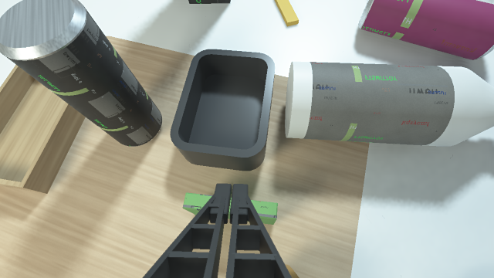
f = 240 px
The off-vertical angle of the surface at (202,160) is 0°.
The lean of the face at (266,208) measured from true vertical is 90°.
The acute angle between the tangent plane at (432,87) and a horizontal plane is 9°.
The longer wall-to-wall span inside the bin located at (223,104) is 100 millimetres.
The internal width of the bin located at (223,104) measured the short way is 71 millimetres.
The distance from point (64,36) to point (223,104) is 148 millimetres.
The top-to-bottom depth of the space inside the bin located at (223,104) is 32 millimetres.
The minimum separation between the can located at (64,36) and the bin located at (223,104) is 27 millimetres.
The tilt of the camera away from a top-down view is 24°.
